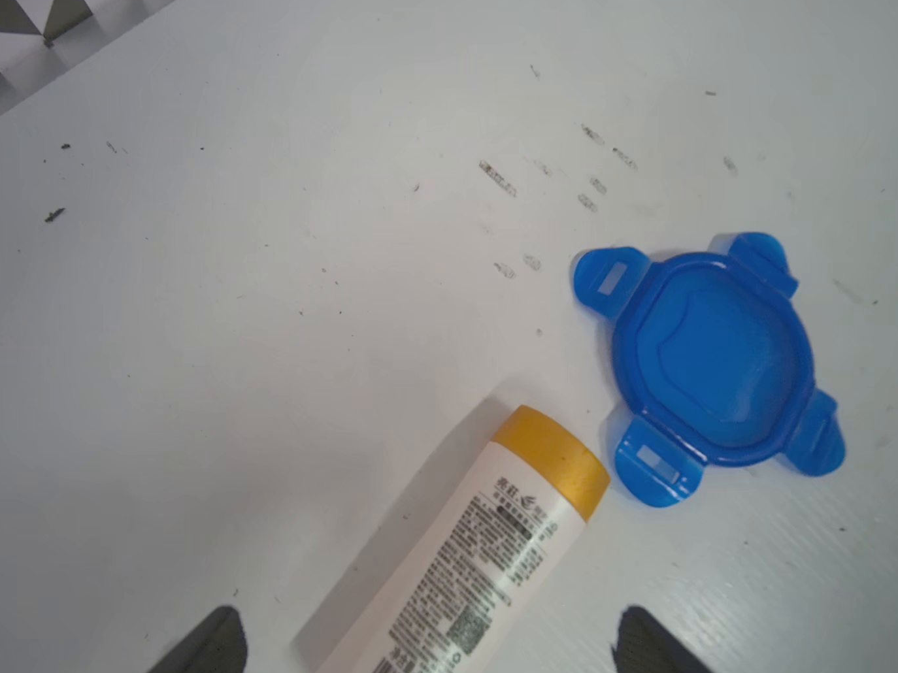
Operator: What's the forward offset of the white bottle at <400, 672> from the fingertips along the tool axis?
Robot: about 19 mm
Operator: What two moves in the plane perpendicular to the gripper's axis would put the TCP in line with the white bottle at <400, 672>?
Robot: 4 mm left; 51 mm down
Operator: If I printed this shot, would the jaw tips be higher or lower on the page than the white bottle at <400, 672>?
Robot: higher
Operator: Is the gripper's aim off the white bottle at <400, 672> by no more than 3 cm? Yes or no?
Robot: no
